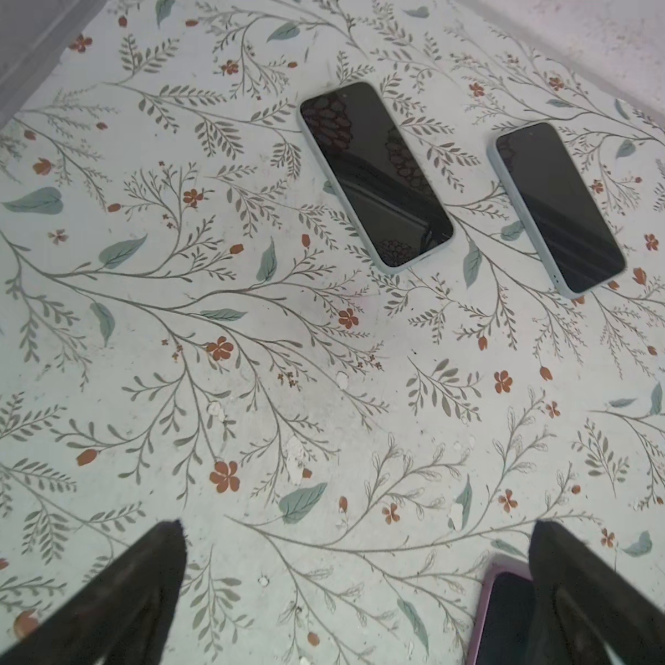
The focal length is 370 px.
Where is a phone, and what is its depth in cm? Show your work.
Position in the image: (379, 183)
Edge pixels: (329, 91), (421, 258)
Size in the image = sqrt((421 - 329)^2 + (258 - 91)^2) = 191 px
Real size: about 14.8 cm
Distance from the camera = focal length * real size / size in the image = 370 * 14.8 / 191 = 28.7 cm
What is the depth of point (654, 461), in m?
0.298
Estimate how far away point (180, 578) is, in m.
0.092
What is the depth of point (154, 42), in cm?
29.3
